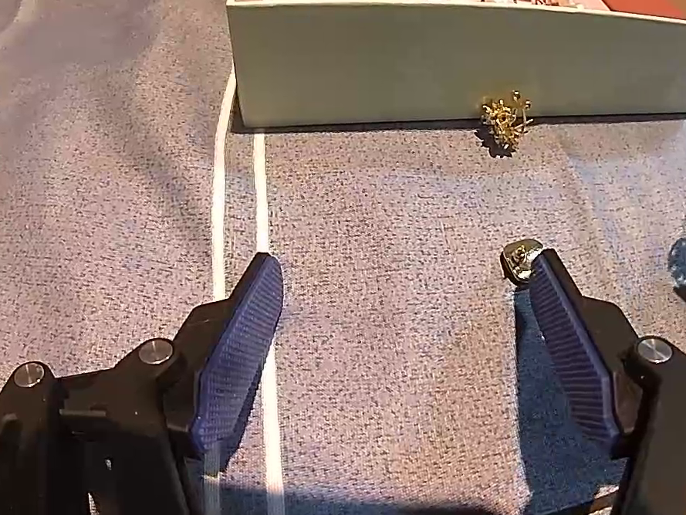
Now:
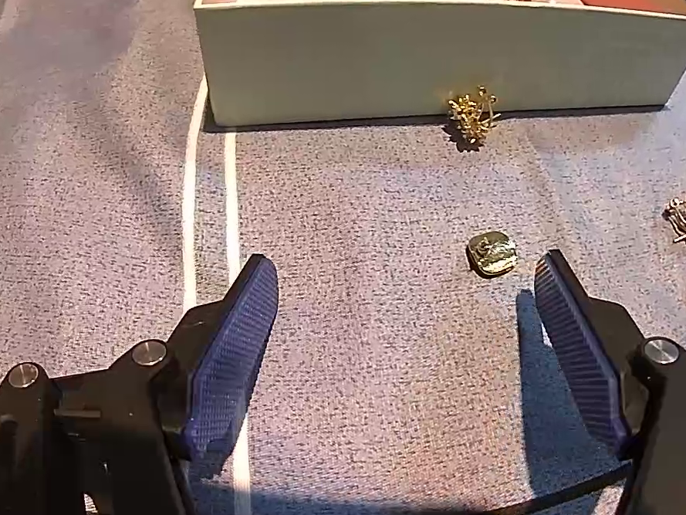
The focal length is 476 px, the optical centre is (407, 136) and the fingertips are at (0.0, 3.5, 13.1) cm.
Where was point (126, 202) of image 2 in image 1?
[151, 204]
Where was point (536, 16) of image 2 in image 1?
[565, 21]
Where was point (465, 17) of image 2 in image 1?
[496, 21]
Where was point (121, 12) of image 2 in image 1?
[144, 8]
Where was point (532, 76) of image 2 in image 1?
[563, 82]
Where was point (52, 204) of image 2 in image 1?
[73, 205]
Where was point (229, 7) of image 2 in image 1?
[260, 5]
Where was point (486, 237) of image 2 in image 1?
[521, 244]
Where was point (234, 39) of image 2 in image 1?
[265, 38]
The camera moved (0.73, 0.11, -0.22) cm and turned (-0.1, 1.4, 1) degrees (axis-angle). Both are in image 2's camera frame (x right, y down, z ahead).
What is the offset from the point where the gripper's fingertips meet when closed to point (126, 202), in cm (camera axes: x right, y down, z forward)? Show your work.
In image 1: (151, 204)
Lens distortion: too large to triangulate
Depth by eye ≈ 12.7 cm
Right of the camera ≈ -8.7 cm
Down from the camera ≈ 2.1 cm
Offset = (right, down, depth) − fingertips = (-8.7, 2.1, 12.7) − (0.0, 3.5, 13.1) = (-8.7, -1.4, -0.4) cm
If I closed now, would that point be between the fingertips? no
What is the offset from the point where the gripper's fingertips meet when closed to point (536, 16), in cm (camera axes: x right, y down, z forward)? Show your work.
In image 1: (565, 21)
Lens distortion: too large to triangulate
Depth by eye ≈ 15.1 cm
Right of the camera ≈ 4.3 cm
Down from the camera ≈ -4.0 cm
Offset = (right, down, depth) − fingertips = (4.3, -4.0, 15.1) − (0.0, 3.5, 13.1) = (4.3, -7.5, 2.0) cm
If I closed now, would that point be between the fingertips? no
